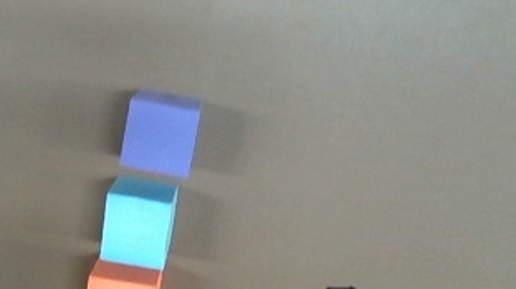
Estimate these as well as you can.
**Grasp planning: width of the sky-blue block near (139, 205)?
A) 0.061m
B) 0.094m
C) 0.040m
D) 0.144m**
A

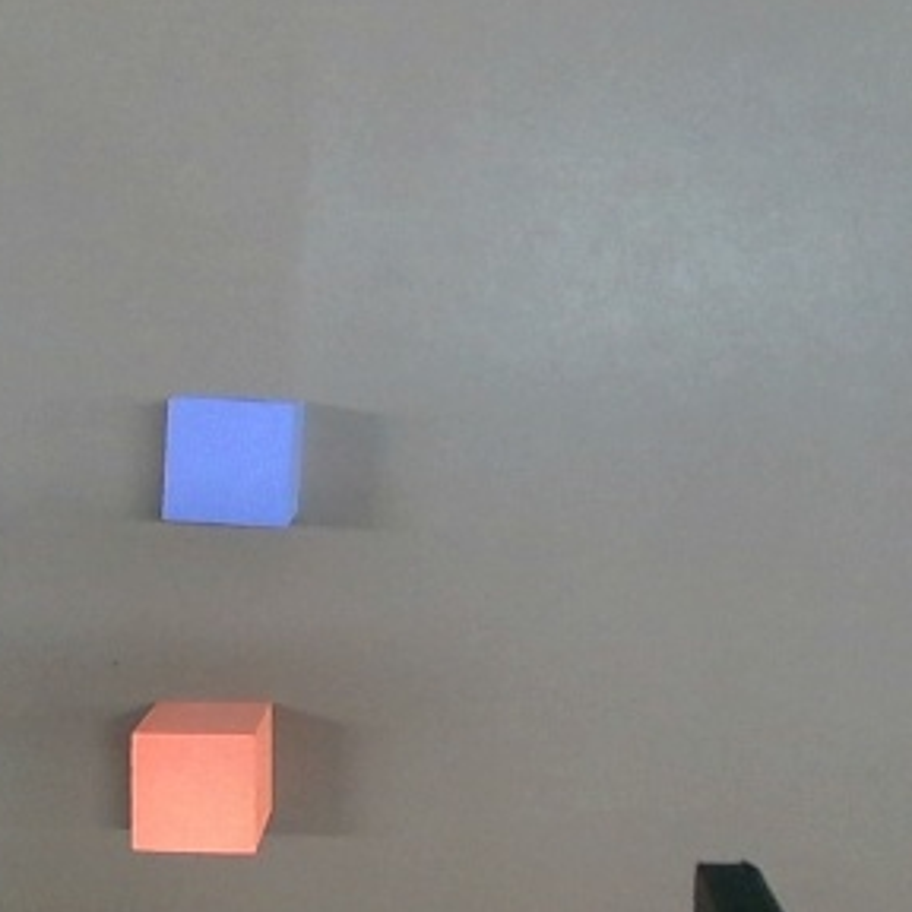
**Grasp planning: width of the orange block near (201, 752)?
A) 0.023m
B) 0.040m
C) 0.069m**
C

